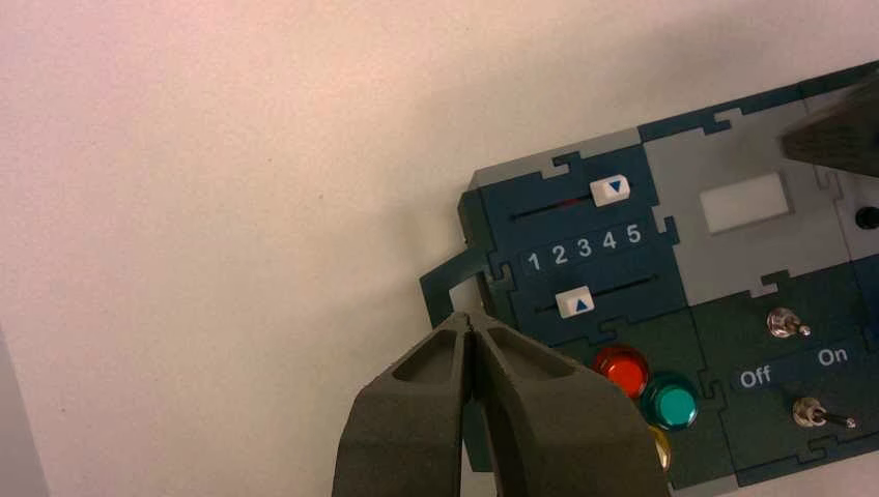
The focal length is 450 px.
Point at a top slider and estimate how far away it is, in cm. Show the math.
Pixel: (611, 188)
Opposite edges: (592, 196), (628, 184)
Apparent size = sqrt((628 - 592)**2 + (196 - 184)**2) = 38 px
Real size ~ 2.0 cm
Depth = focal length * real size / apparent size = 450 * 2.0 / 38 = 23.7 cm
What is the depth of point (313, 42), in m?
0.348
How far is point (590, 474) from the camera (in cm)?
6.9
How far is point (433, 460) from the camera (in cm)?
7.0
